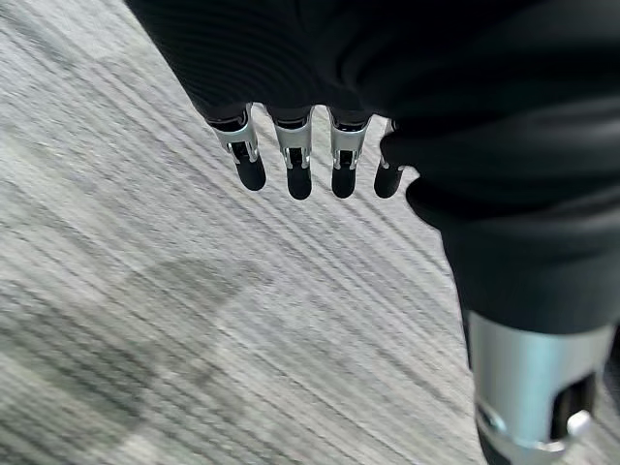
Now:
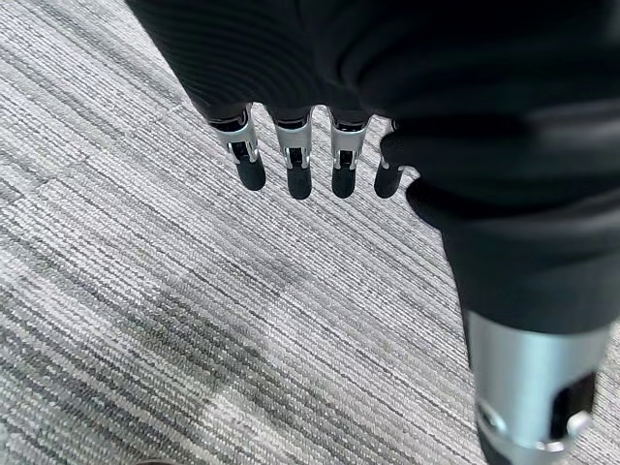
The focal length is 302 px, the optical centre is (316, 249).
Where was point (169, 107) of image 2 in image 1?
[62, 73]
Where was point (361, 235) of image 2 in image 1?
[277, 233]
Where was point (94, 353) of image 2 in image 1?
out of view
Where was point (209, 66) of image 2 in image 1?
on the gripper
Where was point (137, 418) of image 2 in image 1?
out of view
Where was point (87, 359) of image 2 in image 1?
out of view
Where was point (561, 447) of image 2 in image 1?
on the gripper
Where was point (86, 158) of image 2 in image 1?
out of view
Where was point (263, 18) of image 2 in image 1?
on the gripper
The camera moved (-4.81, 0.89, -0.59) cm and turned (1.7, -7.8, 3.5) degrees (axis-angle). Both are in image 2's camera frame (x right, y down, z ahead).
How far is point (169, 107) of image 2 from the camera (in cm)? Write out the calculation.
Same point in image 1: (62, 73)
Lens distortion: small
With the camera's turn undone = (62, 73) rotated by (-1.7, 7.8, -3.5) degrees = (120, 114)
Shift in x = 120 - 169 = -49 px
Pixels from centre = 120 - 316 = -196 px
Depth = (focal length * move right - pixels from centre * move ahead) / shift = (302 * (-4.81) - (-196) * (-0.59)) / (-49) = (-1452.62 - 115.64) / (-49) = -1568.26 / (-49) = 32.0 cm
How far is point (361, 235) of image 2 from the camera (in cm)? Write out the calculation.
Same point in image 1: (277, 233)
Lens distortion: small
With the camera's turn undone = (277, 233) rotated by (-1.7, 7.8, -3.5) degrees = (318, 243)
Shift in x = 318 - 361 = -43 px
Pixels from centre = 318 - 316 = 2 px
Depth = (focal length * move right - pixels from centre * move ahead) / shift = (302 * (-4.81) - 2 * (-0.59)) / (-43) = (-1452.62 - (-1.18)) / (-43) = -1451.44 / (-43) = 33.8 cm
